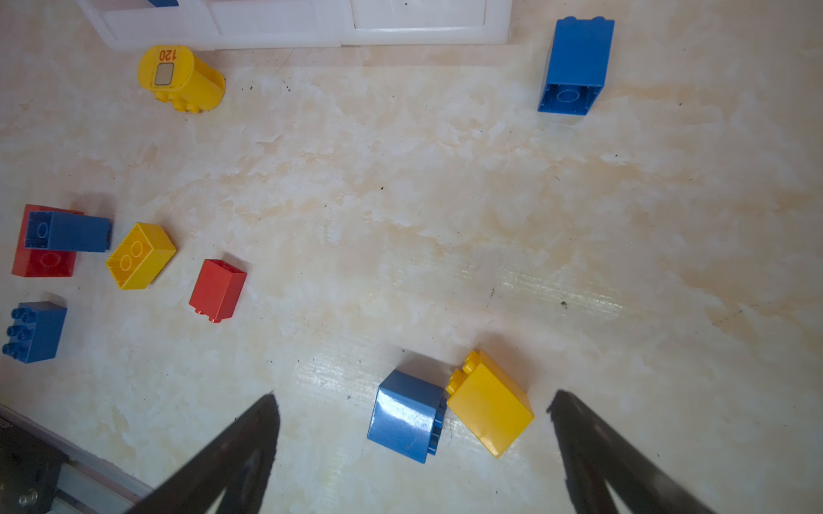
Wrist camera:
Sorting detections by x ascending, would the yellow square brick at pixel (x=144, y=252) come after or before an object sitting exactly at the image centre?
before

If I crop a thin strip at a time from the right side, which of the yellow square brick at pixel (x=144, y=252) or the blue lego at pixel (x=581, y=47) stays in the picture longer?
the yellow square brick

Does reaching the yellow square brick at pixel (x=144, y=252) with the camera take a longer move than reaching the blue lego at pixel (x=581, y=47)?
yes

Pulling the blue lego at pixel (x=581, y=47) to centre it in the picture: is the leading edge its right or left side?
left

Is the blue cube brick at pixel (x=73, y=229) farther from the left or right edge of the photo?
right

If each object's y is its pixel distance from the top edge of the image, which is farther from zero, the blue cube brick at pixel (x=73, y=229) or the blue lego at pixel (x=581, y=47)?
the blue cube brick

